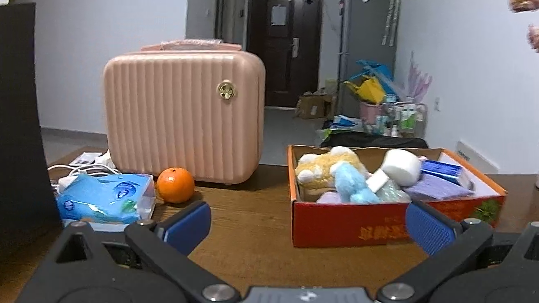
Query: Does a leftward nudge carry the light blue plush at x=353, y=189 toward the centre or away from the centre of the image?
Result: toward the centre
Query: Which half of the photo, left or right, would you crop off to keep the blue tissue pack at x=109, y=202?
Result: right
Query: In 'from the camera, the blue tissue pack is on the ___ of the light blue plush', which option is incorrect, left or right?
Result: right
